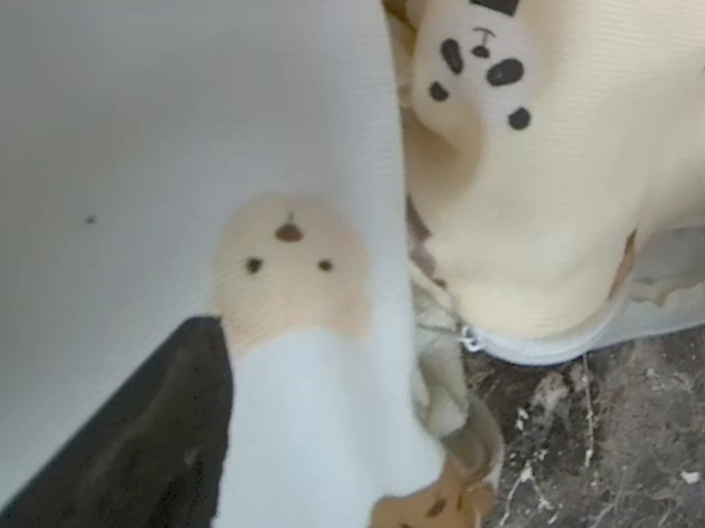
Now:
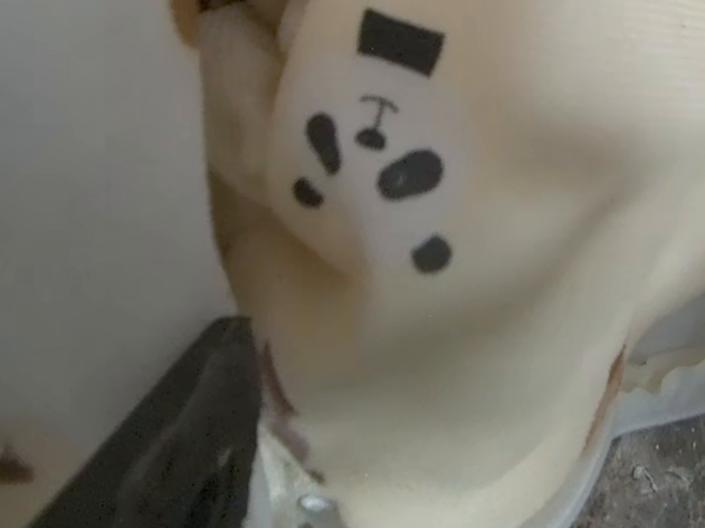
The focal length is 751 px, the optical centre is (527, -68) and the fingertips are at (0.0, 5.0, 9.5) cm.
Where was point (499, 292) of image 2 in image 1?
[560, 148]
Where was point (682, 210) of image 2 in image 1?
[676, 126]
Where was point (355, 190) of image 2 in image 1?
[472, 81]
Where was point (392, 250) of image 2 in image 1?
[496, 116]
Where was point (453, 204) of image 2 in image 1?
[530, 90]
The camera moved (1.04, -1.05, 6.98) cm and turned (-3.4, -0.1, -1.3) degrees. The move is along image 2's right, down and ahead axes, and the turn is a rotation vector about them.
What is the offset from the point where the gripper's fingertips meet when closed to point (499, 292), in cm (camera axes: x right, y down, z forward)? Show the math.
Same point in image 1: (560, 148)
Lens distortion: small
Corrected for the turn = (560, 148) rotated by (3.4, 0.1, 1.3) degrees = (556, 101)
Disparity in y = 101 - 292 = -191 px
Pixels from centre = 101 - (-68) = 169 px
Depth = (focal length * move down - pixels from centre * move ahead) / disparity = (751 * (-1.05) - 169 * 6.98) / (-191) = (-788.55 - 1179.62) / (-191) = -1968.17 / (-191) = 10.3 cm
Right of the camera: about -0.4 cm
Down from the camera: about 4.6 cm
From the fingertips = (right, down, depth) - fingertips = (-0.4, 4.6, 10.3) - (0.0, 5.0, 9.5) = (-0.4, -0.4, 0.8) cm
Is that point where the fingertips would close? maybe
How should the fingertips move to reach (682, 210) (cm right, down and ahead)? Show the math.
Same point in image 1: (676, 126)
Lens distortion: small
Corrected for the turn = (676, 126) rotated by (3.4, 0.1, 1.3) degrees = (671, 82)
Disparity in y = 82 - 210 = -128 px
Pixels from centre = 82 - (-68) = 150 px
Depth = (focal length * move down - pixels from centre * move ahead) / disparity = (751 * (-1.05) - 150 * 6.98) / (-128) = (-788.55 - 1047) / (-128) = -1835.55 / (-128) = 14.3 cm
Right of the camera: about 3.0 cm
Down from the camera: about 5.0 cm
From the fingertips = (right, down, depth) - fingertips = (3.0, 5.0, 14.3) - (0.0, 5.0, 9.5) = (3.0, 0.0, 4.8) cm
Is that point where the fingertips would close? no
